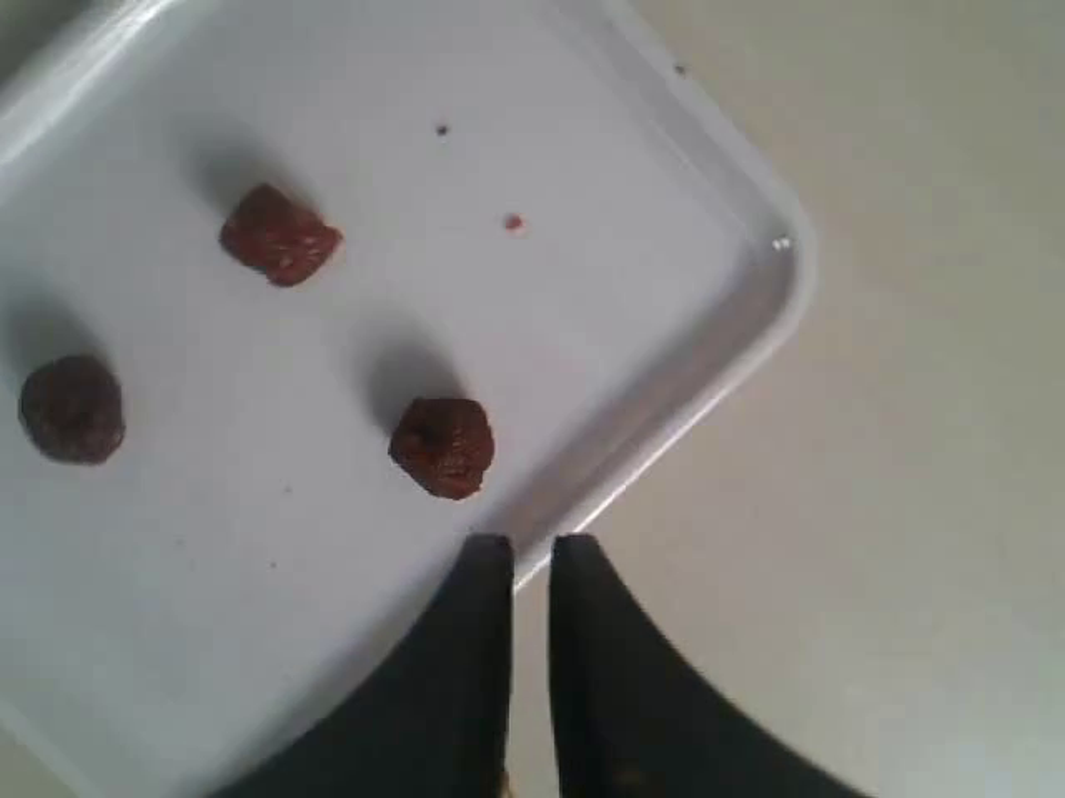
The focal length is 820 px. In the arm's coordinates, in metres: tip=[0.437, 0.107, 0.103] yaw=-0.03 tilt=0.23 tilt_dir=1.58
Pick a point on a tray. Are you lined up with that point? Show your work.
Tray: pixel (205, 586)
Going straight down, the gripper lands at: (524, 424)
Gap right in the picture ~ -0.092 m
Gap up in the picture ~ -0.049 m
Picture right, in the arm's axes = (cos(yaw), sin(yaw)) = (cos(-0.03), sin(-0.03)) = (1.000, -0.030)
Picture up, in the arm's axes = (-sin(yaw), cos(yaw)) = (0.030, 1.000)
Move = gap right * picture right + gap up * picture up = -0.092 * (1.000, -0.030) + (-0.049) * (0.030, 1.000) = (-0.093, -0.046) m
Target = tip + move = (0.437, 0.107) + (-0.093, -0.046) = (0.344, 0.061) m
Length of the move = sqrt((-0.093)**2 + (-0.046)**2) = 0.104 m
Lined up (within 0.02 m)? 0.104 >= 0.02, so no
